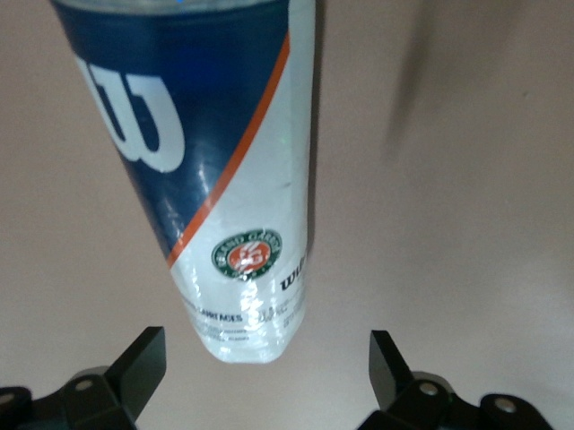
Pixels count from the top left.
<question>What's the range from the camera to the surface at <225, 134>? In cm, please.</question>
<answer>9.6 cm.</answer>
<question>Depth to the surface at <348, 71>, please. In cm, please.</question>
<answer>15.6 cm.</answer>
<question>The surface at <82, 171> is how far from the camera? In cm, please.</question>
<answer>19.8 cm.</answer>
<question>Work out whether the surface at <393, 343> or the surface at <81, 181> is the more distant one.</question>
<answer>The surface at <81, 181>.</answer>
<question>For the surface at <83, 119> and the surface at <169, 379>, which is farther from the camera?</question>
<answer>The surface at <169, 379>.</answer>
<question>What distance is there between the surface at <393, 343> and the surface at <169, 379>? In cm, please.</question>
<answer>37.8 cm.</answer>
